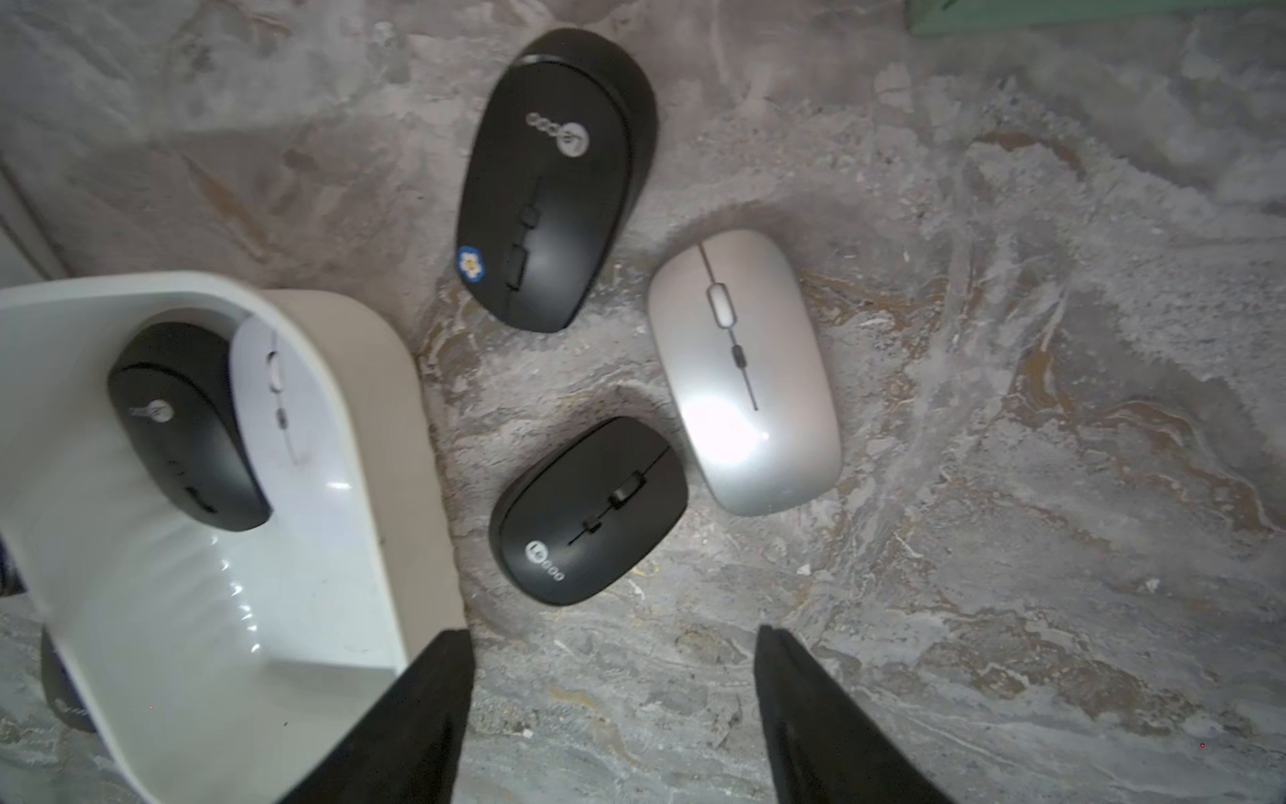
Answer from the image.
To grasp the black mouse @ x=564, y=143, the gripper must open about 5.8 cm.
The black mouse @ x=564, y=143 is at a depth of 14.8 cm.
